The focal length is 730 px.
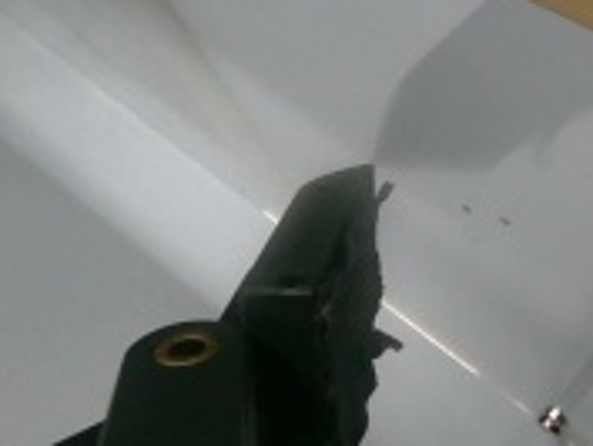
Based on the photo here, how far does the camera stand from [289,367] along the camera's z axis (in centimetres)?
7.6

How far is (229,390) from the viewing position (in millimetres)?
67

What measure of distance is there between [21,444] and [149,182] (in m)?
0.094

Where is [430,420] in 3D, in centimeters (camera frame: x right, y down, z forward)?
(3.7, 5.4, 19.8)

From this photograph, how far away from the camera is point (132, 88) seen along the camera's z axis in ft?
0.946

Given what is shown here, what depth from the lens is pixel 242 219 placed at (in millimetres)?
251

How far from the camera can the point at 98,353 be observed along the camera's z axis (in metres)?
0.226

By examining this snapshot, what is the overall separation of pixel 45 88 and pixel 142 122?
46 mm

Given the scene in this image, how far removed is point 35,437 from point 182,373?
0.522ft

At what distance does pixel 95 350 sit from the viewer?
227 mm

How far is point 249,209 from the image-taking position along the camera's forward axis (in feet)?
0.833

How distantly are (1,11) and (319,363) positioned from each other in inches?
12.29

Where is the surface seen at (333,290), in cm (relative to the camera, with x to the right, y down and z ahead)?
(0.4, 0.7, 7.8)

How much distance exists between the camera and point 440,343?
211 millimetres

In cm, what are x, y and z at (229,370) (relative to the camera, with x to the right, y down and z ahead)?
(-0.6, 1.3, 6.9)

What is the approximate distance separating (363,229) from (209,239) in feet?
0.517

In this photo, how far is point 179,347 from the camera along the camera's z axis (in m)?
0.075
